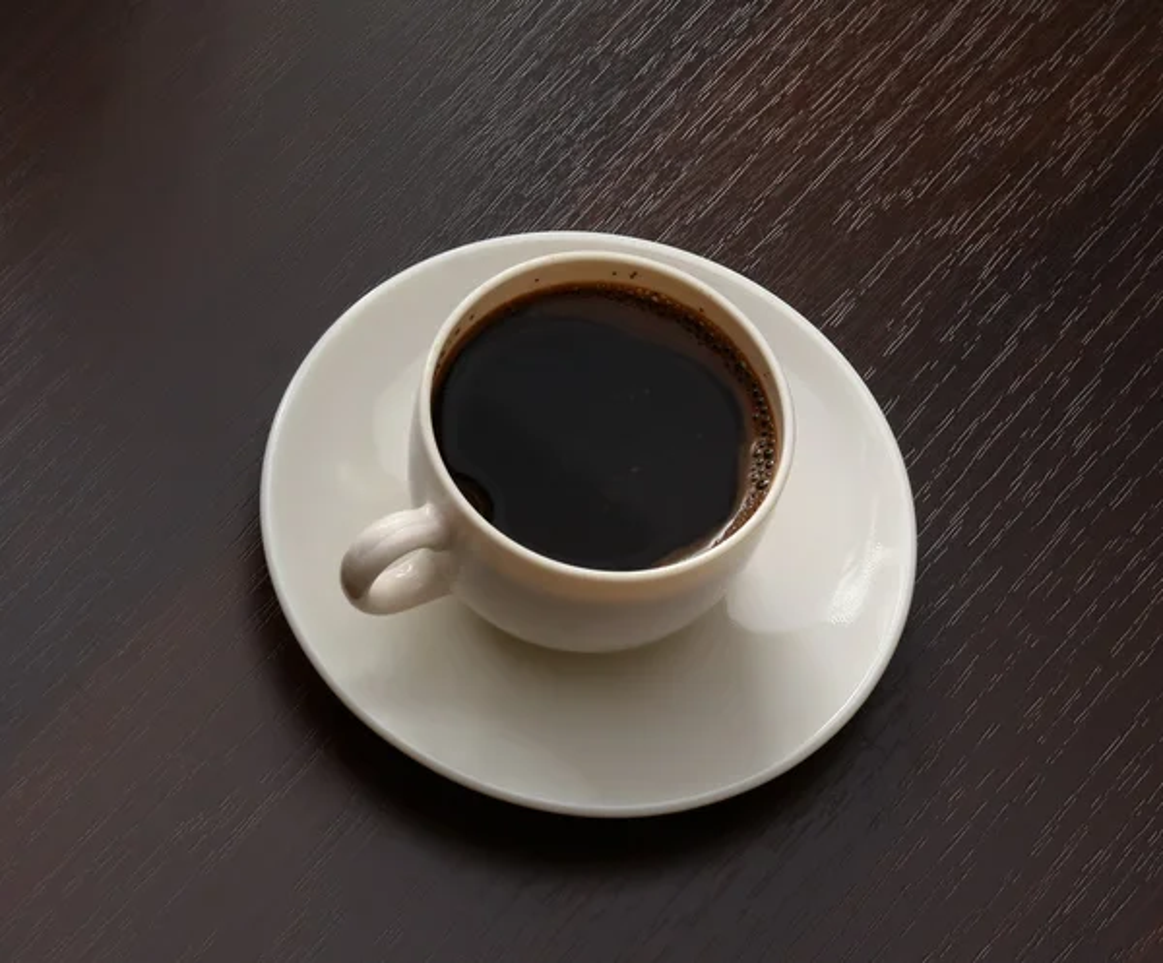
- For a 3 cm opening, is the black coffee at <603, 425> narrow enough?
- no
- How broad is the saucer rim at <539, 801>, in cm?
- 14.7 cm
- What's the camera depth reading for the white ceramic cup at <518, 570>, in cm?
- 49.0 cm
- Let's figure out how wide the white ceramic cup at <518, 570> is. (in cm)
- 7.8 cm
- What's the grasp width for the cup rim at <597, 572>, in cm?
- 7.7 cm
- Width across the white saucer at <623, 698>, please. (in cm)
- 14.6 cm
